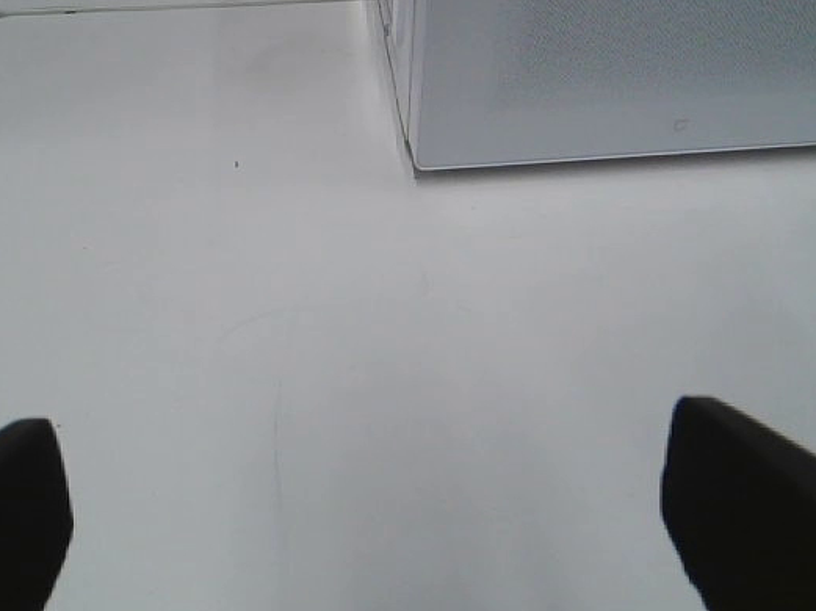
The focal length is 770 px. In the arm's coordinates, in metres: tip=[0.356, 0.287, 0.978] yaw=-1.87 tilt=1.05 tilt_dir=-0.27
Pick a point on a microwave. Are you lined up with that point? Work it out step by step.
Microwave: pixel (522, 68)
Spot straight below the gripper: below the picture
Offset right in the picture ≈ 0.090 m
Offset up in the picture ≈ 0.360 m
Picture right, in the arm's axes = (cos(yaw), sin(yaw)) = (cos(-1.87), sin(-1.87)) = (-0.295, -0.956)
Picture up, in the arm's axes = (-sin(yaw), cos(yaw)) = (0.956, -0.295)
Move = offset right · picture right + offset up · picture up = 0.090 · (-0.295, -0.956) + 0.360 · (0.956, -0.295) = (0.318, -0.192) m
Goal = tip + move = (0.356, 0.287) + (0.318, -0.192) = (0.674, 0.095) m
Distance to move = √(0.318² + (-0.192)²) = 0.371 m
Lined up (within 0.02 m)? 0.371 ≥ 0.02, so no
